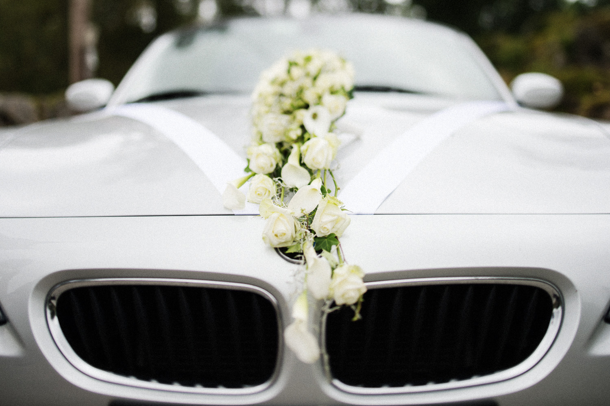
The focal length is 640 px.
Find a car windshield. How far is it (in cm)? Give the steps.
Position in the image: (272, 40)
Endpoints: (141, 58), (476, 58)
Size in pixels = 476 - 141 = 335 px
Real size: about 105.1 cm
Depth = focal length * real size / size in pixels = 640 * 105.1 / 335 = 200.8 cm
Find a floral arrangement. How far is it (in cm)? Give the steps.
Position in the image: (303, 182)
Endpoints: (293, 52), (315, 360)
Size in pixels = sqrt((315 - 293)^2 + (360 - 52)^2) = 309 px
Real size: about 55.6 cm
Depth = focal length * real size / size in pixels = 640 * 55.6 / 309 = 115.2 cm
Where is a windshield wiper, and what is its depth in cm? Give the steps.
Position in the image: (172, 95)
Endpoints: (131, 102), (214, 92)
Size in pixels = sqrt((214 - 131)^2 + (102 - 92)^2) = 84 px
Real size: about 24.2 cm
Depth = focal length * real size / size in pixels = 640 * 24.2 / 84 = 184.4 cm
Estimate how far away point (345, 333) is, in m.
1.111
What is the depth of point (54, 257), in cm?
109.5
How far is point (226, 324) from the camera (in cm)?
112.6
